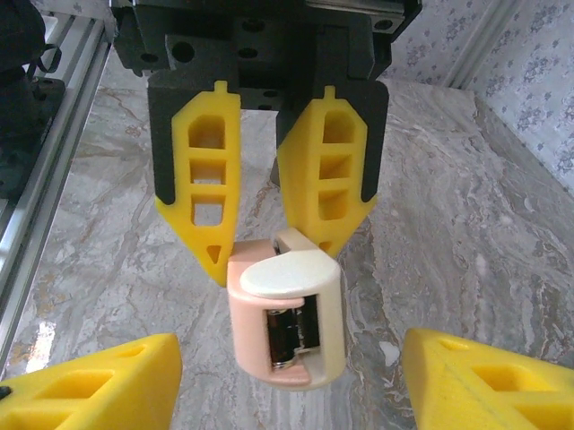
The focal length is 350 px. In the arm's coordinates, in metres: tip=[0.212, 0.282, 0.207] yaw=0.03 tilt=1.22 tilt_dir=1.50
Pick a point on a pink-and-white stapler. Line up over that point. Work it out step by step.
Pink-and-white stapler: pixel (287, 322)
Where the gripper would land: (292, 347)
Error right in the picture: about -0.005 m
Error up in the picture: about -0.001 m
Picture right, in the arm's axes = (cos(yaw), sin(yaw)) = (cos(0.03), sin(0.03)) = (1.000, 0.030)
Picture up, in the arm's axes = (-sin(yaw), cos(yaw)) = (-0.030, 1.000)
Move = error right * picture right + error up * picture up = -0.005 * (1.000, 0.030) + (-0.001) * (-0.030, 1.000) = (-0.005, -0.001) m
Target = tip + move = (0.212, 0.282) + (-0.005, -0.001) = (0.207, 0.281) m
Distance to move = sqrt((-0.005)^2 + (-0.001)^2) = 0.005 m
Lined up before the move (within 0.02 m)? 0.005 < 0.02, so yes
